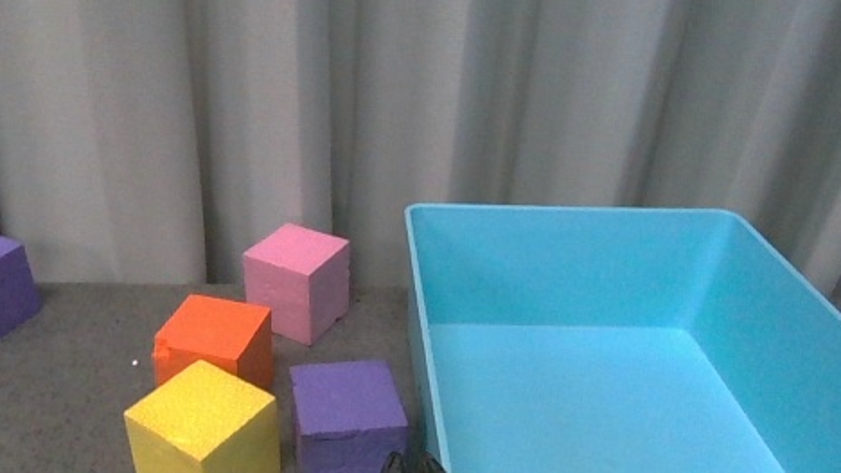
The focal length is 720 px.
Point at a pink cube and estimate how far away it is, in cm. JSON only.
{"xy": [299, 267], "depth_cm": 53.0}
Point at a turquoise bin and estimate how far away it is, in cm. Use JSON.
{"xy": [665, 419], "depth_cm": 47.6}
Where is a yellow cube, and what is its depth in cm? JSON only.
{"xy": [202, 432], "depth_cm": 37.2}
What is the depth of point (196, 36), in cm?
54.4
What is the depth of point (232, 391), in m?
0.399
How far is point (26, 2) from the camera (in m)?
0.507
